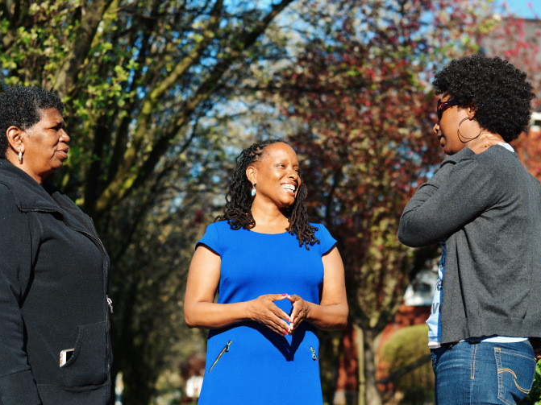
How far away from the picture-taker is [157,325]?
22721 mm

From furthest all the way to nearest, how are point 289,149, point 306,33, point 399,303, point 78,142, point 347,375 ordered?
point 347,375 > point 399,303 > point 306,33 > point 78,142 > point 289,149

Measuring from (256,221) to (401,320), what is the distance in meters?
16.9

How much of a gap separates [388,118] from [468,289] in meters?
8.53

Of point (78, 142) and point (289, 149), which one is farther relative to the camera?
point (78, 142)

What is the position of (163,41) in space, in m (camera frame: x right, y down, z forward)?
(-1.73, -2.60, 10.07)

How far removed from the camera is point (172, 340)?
108 ft

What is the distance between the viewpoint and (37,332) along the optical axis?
2.64 meters

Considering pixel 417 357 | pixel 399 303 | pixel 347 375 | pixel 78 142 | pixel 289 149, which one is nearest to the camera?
pixel 289 149

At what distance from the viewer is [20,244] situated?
2612 mm

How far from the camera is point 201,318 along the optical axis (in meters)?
3.19

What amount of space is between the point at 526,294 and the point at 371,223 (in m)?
8.71

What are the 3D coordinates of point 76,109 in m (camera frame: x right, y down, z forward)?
(-2.17, -1.05, 6.98)

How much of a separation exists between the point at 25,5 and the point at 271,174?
4917 mm

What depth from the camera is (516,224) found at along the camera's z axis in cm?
276

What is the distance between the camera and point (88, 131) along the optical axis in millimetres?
8319

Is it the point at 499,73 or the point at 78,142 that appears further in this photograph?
the point at 78,142

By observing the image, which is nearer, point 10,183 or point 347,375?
point 10,183

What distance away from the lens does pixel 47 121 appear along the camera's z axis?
9.80 ft

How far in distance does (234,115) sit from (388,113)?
3.33 metres

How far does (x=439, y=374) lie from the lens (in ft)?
9.10

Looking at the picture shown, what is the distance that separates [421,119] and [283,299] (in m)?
8.33

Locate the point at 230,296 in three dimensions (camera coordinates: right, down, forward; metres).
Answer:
(-0.21, 0.50, 3.31)
